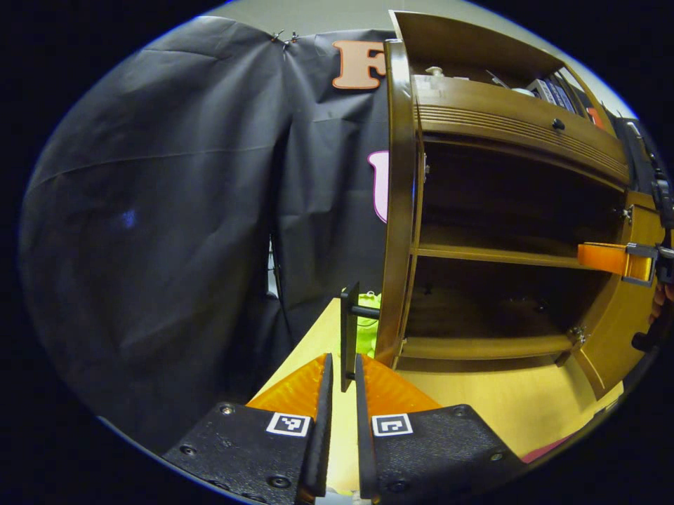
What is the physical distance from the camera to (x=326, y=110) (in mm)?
631

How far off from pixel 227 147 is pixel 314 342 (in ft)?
2.159

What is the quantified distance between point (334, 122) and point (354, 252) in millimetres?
522

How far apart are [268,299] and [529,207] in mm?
923

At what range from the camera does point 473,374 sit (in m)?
0.456

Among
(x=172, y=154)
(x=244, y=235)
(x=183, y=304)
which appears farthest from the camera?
(x=244, y=235)

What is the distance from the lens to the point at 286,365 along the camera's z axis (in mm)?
535

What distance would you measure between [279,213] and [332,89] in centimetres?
56.1

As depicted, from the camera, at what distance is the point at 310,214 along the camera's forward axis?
0.689 metres

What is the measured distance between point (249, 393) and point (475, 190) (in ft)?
3.519

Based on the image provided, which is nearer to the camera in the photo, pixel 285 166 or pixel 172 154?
pixel 172 154

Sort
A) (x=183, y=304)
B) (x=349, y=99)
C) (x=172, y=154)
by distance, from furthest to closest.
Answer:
1. (x=349, y=99)
2. (x=183, y=304)
3. (x=172, y=154)

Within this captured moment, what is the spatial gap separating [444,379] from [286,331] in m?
0.607

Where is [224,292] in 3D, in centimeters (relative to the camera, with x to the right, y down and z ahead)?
(-27.3, 10.7, 48.7)

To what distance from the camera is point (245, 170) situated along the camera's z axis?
47.6 centimetres

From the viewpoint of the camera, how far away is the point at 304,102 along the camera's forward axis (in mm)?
607

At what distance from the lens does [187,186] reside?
1.214 ft

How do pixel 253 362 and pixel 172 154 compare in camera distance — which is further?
pixel 253 362

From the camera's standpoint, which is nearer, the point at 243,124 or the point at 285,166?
the point at 243,124

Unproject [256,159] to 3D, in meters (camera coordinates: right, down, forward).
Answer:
(-0.202, -0.262, 0.491)

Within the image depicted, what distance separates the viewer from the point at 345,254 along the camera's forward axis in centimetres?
79.6

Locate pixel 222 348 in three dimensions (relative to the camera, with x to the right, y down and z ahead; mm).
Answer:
(-309, 286, 491)

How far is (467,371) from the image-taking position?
1.556 ft
